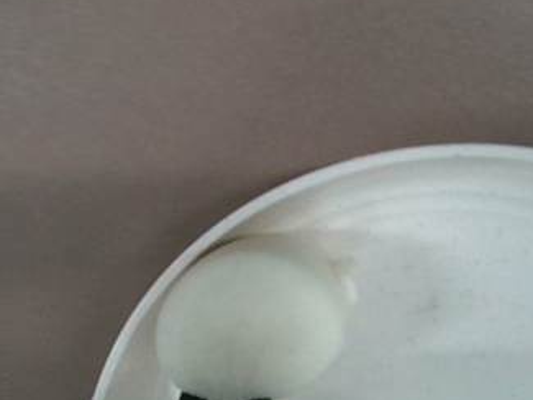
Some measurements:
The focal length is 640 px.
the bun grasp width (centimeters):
3.9
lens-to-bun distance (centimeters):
14.4
